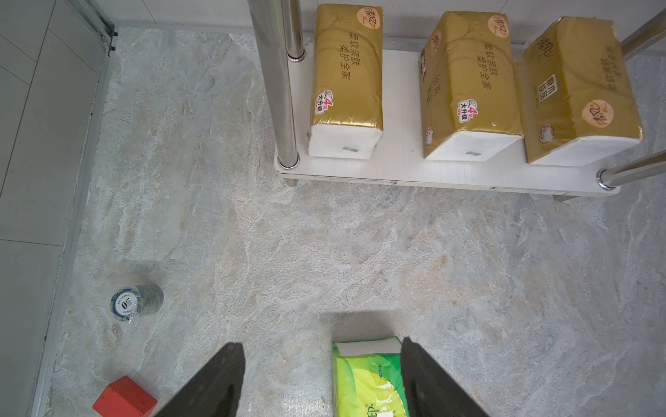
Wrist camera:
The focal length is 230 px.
* **fingertip centering move for the green tissue pack at (x=368, y=388):** right: 51 millimeters and down: 193 millimeters
* **pre-approach end effector alignment for the stowed gold pack at (x=348, y=122):** right: 25 millimeters and up: 61 millimeters
* **the green tissue pack at (x=368, y=388) approach depth from the gripper tips:** 93 millimeters
* **forward distance from fingertips along the gripper's pointing direction to the stowed gold pack at (x=348, y=122):** 199 millimeters
* **the gold wrapper at (x=468, y=84) side relative to gripper (left/right):** right
